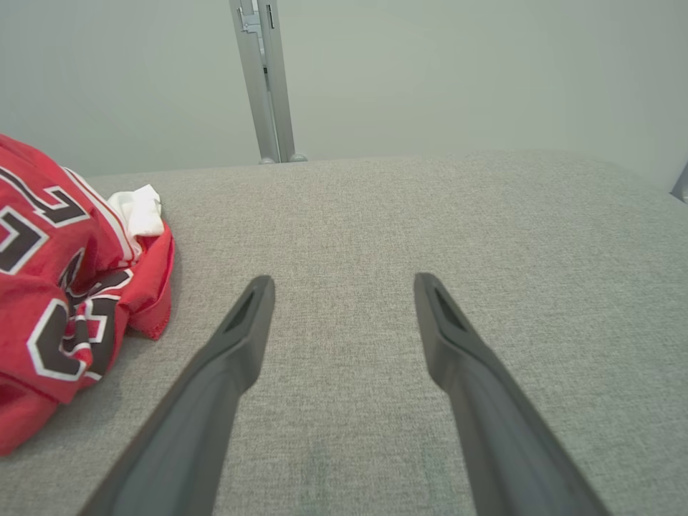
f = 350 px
What's the camera's distance to point <506, 386>?
a. 2.8 cm
b. 1.7 cm
c. 4.5 cm
d. 7.3 cm
Answer:
d
How far do you reckon point <364, 201> is from point <262, 158>?
a. 197.9 cm
b. 75.1 cm
c. 46.2 cm
d. 121.9 cm
Answer:
c
What depth would a depth sensor at the camera report for point <598, 81>?
a. 116.1 cm
b. 64.9 cm
Answer:
b
Order point <400, 287> and point <553, 208> by distance to the camera: which is closest?
a. point <400, 287>
b. point <553, 208>
Answer:
a
Could you estimate how far point <262, 158> is from the camera?
a. 112.7 cm
b. 70.1 cm
c. 43.5 cm
Answer:
b
In terms of distance from the camera, does point <530, 156> exceed point <364, 201>?
a. No
b. Yes
Answer:
b
How far apart are point <400, 287> and point <553, 208> in real space, point to point?
a. 6.2 cm
b. 3.8 cm
c. 10.1 cm
d. 16.6 cm
Answer:
d
